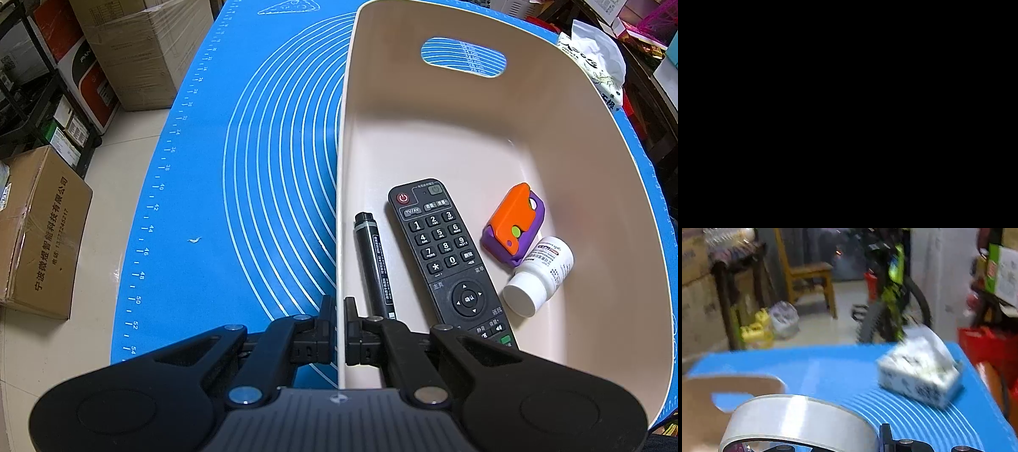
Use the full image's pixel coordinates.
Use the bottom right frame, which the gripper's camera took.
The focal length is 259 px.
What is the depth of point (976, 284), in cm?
117.2
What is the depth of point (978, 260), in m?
1.097
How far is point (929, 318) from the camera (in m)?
1.450
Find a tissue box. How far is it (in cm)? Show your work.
Position in the image: (919, 372)
Edges: (902, 395), (946, 346)
Size in the image = √((946 - 902)² + (395 - 346)²) = 66 px
True size ≈ 11.3 cm
Depth = focal length · true size / size in the image = 259 · 11.3 / 66 = 44.3 cm
